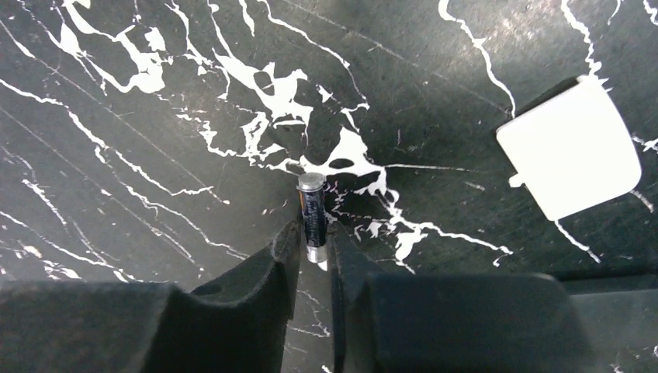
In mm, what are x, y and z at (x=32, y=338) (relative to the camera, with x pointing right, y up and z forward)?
(-27, -13, 30)

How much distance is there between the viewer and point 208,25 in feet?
0.381

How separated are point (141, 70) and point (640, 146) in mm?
189

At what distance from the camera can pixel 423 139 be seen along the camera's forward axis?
13.0cm

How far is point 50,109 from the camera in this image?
0.138 meters

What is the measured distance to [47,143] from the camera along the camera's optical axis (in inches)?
5.77

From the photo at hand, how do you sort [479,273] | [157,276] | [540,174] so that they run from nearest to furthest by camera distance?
[540,174]
[479,273]
[157,276]

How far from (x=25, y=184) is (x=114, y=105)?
71 millimetres

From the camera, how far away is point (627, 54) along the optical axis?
10.9 centimetres

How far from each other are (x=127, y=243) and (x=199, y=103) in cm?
9.1

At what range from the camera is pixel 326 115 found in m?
0.128

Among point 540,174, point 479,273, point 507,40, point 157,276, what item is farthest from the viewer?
point 157,276

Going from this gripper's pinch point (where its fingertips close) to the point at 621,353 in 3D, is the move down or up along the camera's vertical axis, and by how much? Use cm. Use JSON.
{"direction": "down", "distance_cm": 7.0}

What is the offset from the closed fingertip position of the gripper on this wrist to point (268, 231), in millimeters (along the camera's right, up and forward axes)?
(-21, -2, 10)

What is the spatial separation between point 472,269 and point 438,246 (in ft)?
0.072

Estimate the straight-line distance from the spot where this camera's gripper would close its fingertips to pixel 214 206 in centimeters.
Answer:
4.7

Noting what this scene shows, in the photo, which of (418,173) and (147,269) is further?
(147,269)

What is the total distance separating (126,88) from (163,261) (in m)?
0.090

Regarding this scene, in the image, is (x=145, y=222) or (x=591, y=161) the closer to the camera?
(x=591, y=161)

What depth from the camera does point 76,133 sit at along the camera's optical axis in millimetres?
142

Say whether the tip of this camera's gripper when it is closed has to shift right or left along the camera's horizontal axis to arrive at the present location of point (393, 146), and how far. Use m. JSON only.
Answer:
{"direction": "right", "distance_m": 0.033}

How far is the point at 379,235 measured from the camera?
0.154 m

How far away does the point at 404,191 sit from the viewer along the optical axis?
142 millimetres

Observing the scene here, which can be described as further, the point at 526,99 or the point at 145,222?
the point at 145,222

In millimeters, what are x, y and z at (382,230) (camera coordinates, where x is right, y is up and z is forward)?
(24, -18, 153)

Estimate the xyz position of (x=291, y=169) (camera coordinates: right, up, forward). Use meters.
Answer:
(-0.016, 0.009, 0.142)

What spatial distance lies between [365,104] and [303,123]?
2.5 centimetres
